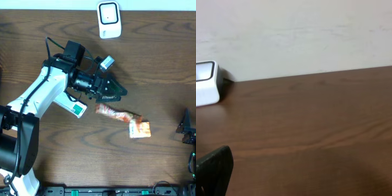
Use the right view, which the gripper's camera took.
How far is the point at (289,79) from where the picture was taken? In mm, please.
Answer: About 600 millimeters
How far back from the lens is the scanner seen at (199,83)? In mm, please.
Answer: About 479 millimeters
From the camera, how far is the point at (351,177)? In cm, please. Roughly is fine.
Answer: About 26 centimeters
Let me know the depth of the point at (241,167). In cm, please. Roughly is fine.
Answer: About 32 centimeters
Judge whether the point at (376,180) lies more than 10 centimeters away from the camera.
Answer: Yes
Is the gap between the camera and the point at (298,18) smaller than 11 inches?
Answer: No
